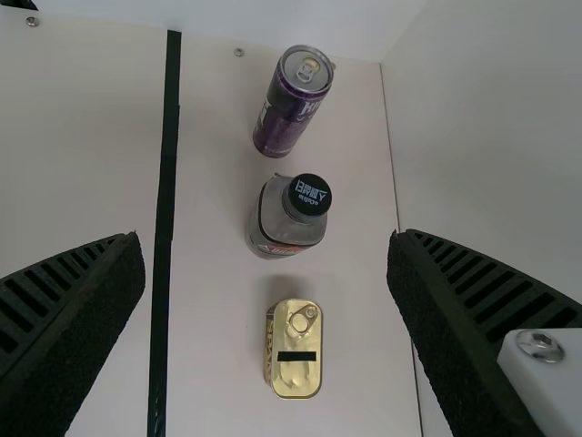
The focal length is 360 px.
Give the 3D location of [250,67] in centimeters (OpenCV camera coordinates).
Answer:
(-5.8, -21.2, 50.4)

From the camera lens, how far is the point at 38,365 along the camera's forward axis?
62mm

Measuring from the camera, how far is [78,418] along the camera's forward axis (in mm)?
351

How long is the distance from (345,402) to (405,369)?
0.091m

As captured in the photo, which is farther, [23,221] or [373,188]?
[373,188]

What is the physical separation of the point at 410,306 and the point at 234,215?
367 mm

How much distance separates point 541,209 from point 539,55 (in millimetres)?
135

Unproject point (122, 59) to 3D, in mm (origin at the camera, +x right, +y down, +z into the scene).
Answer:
(-219, -204, 457)

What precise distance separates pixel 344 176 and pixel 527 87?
0.236m

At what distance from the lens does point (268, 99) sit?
0.382 meters

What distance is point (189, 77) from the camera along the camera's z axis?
0.476 m

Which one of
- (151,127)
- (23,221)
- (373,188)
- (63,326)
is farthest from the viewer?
(373,188)

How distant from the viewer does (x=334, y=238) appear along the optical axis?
0.473m

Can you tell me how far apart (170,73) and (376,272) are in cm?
38.1

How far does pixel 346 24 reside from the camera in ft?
1.612

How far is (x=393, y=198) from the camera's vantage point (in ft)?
1.681

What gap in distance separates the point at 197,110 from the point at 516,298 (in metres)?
0.456

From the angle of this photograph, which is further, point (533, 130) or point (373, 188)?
point (373, 188)

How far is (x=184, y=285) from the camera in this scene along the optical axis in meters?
0.408

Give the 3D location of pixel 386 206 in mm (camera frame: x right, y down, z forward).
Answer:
(135, -17, 507)

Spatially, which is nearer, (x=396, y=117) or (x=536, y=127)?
(x=536, y=127)

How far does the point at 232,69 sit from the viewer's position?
496 mm

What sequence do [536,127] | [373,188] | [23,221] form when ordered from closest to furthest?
1. [536,127]
2. [23,221]
3. [373,188]
